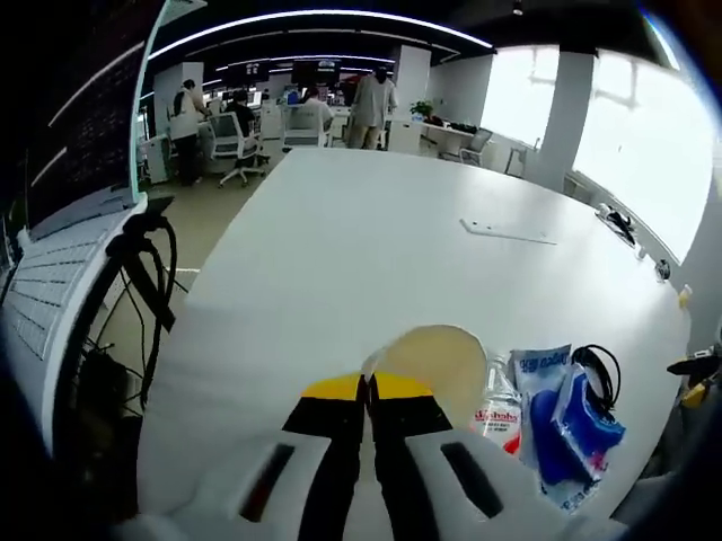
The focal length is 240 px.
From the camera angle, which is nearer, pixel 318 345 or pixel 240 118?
pixel 318 345

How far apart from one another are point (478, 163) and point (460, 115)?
8.238ft

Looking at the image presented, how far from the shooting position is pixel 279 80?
85.38 inches

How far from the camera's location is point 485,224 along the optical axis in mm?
466

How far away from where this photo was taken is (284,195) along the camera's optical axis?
0.468 meters

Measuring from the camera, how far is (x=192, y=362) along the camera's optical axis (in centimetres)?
17.7

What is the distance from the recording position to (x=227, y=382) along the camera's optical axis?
0.173m

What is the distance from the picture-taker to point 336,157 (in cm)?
73.8

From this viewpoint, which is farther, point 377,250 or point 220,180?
point 220,180

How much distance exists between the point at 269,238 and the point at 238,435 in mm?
282

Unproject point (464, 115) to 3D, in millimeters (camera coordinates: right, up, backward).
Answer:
(2010, 3236, -3960)

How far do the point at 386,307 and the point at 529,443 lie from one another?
0.221 metres

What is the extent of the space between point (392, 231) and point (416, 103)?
3.602 m

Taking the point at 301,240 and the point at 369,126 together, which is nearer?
the point at 301,240

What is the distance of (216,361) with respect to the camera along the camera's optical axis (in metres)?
0.186

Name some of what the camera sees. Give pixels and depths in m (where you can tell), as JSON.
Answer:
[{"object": "desk", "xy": [372, 248], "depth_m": 0.352}, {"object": "water bottle", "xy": [496, 411]}]

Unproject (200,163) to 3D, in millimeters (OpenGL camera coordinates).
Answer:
(-2254, 1406, -2364)

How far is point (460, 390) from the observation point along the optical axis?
108 millimetres
